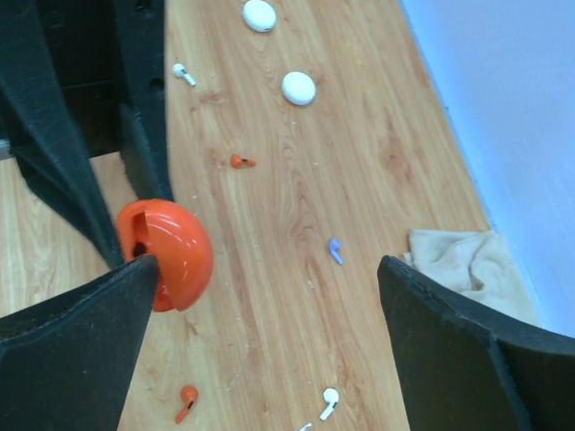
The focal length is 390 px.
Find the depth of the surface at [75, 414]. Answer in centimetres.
9.1

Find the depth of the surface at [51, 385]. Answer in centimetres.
8.2

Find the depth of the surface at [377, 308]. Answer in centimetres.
49.5

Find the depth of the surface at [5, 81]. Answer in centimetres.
13.7

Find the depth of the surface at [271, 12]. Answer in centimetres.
56.7

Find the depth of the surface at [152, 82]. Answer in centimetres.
17.0

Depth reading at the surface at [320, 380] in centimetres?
43.2

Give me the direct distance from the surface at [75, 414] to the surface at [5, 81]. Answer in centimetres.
11.7

